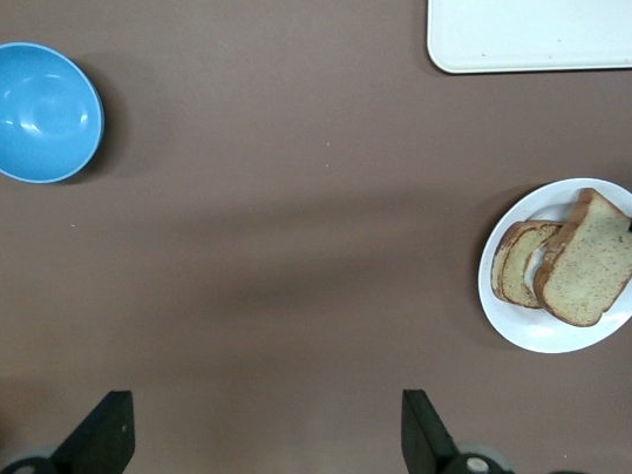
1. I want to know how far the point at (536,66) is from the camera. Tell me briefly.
Somewhere near 51.8cm.
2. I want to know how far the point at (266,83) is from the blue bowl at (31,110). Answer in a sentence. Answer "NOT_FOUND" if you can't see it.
They're about 25.4cm apart.
